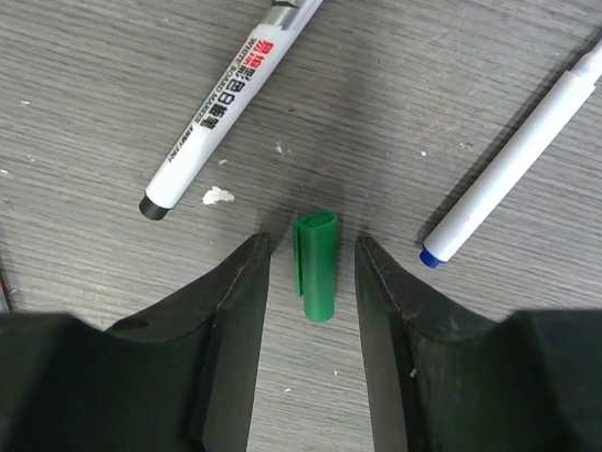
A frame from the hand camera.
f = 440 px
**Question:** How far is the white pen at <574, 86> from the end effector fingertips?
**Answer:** 9.1 centimeters.

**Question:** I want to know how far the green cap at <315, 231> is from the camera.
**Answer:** 13.9 centimeters.

